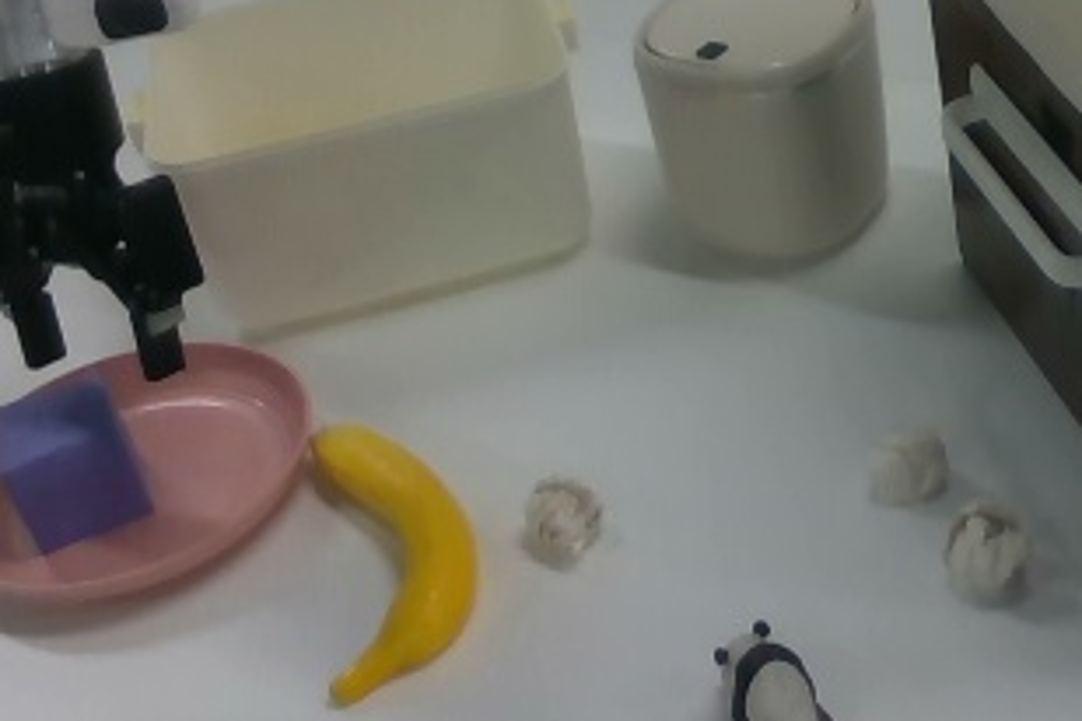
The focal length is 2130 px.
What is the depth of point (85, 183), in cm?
105.2
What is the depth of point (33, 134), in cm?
103.5
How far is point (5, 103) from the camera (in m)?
1.029
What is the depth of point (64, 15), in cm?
102.4
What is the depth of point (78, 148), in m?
1.047
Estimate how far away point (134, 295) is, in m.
1.056
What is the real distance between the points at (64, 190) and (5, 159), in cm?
3.4
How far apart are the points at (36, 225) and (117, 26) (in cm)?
12.1
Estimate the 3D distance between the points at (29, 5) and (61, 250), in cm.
13.3
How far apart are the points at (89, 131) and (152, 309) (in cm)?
9.4
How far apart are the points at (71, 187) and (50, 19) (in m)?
0.088
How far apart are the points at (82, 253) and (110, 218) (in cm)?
2.3
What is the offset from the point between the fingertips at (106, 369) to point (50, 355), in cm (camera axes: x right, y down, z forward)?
-3.7, -0.6, 2.2
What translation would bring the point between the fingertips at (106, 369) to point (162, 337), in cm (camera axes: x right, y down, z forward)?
4.2, -1.9, -4.0
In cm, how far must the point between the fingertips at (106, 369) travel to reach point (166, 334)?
6.1
